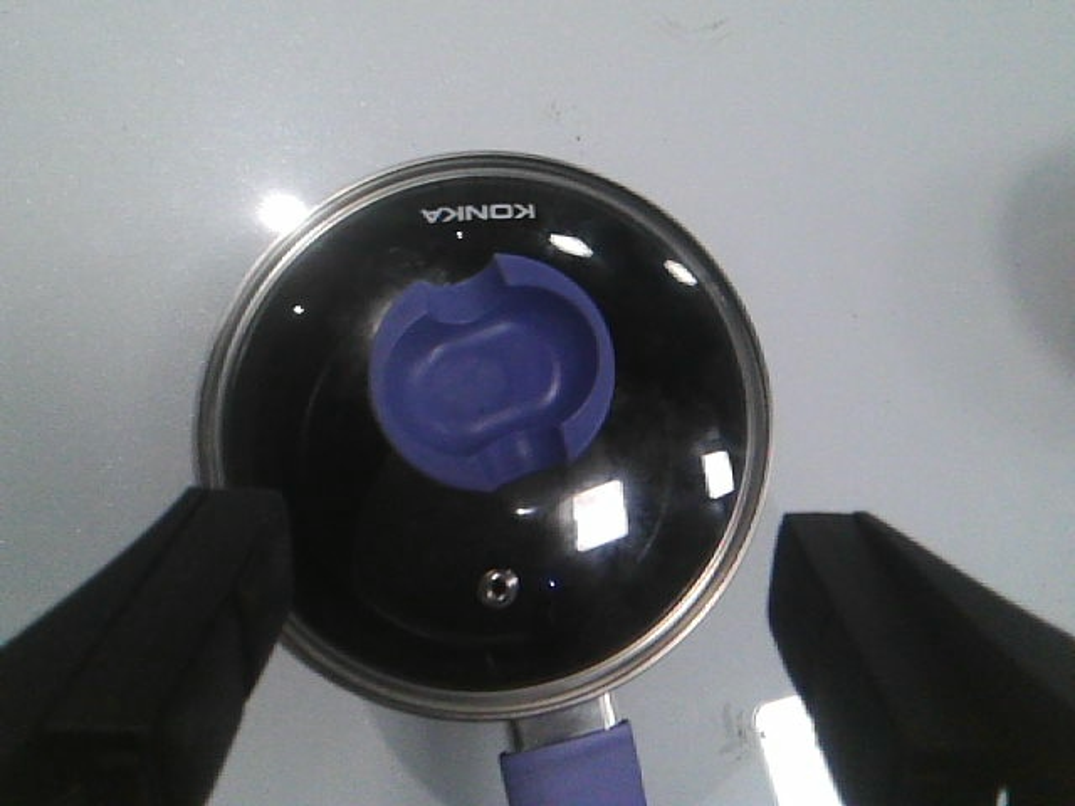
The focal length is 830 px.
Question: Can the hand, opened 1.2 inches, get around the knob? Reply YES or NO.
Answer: NO

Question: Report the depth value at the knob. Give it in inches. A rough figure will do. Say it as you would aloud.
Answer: eight inches

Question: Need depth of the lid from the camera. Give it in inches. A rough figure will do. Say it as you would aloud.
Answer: eight inches

